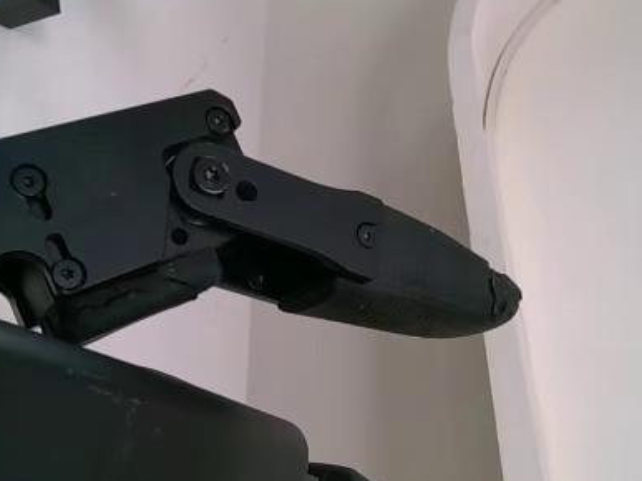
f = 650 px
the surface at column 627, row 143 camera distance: 96.2 cm
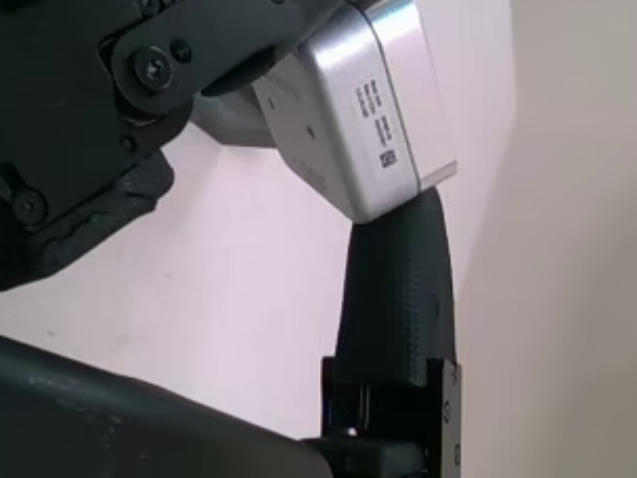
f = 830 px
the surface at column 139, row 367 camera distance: 34.3 cm
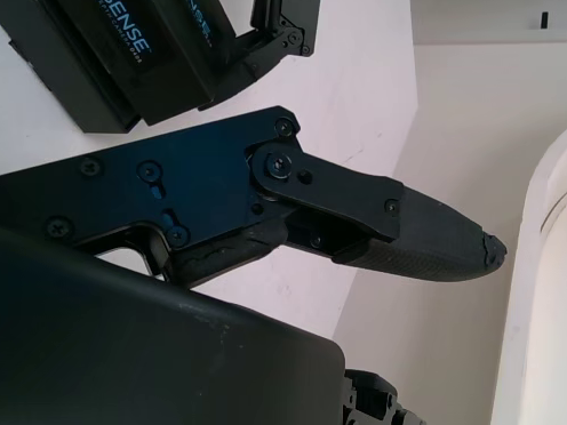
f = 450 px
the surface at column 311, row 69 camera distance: 53.4 cm
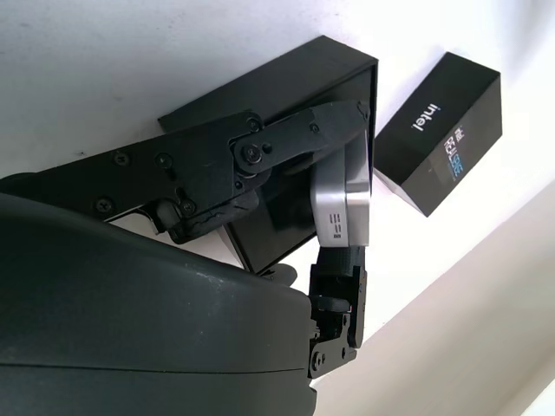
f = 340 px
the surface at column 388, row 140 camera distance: 22.2 cm
